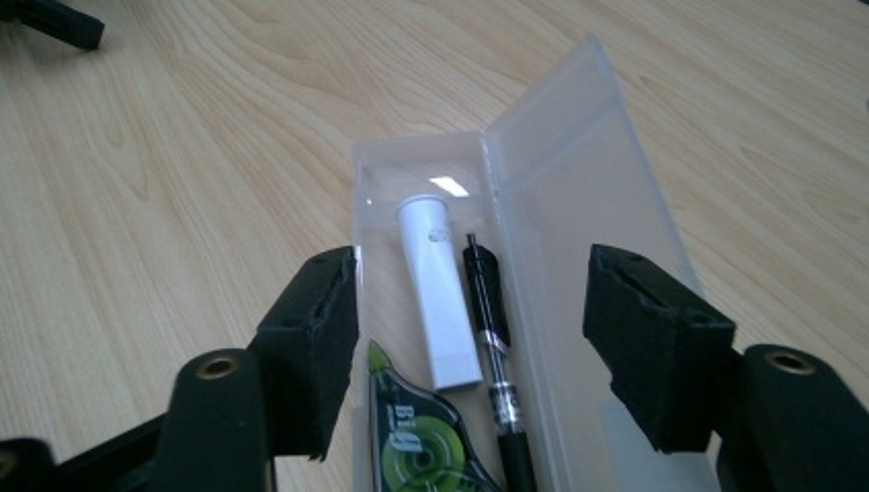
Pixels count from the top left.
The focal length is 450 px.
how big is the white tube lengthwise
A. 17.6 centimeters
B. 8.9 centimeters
B.
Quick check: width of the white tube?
1.9 centimeters
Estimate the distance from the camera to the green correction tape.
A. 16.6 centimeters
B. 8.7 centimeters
A.
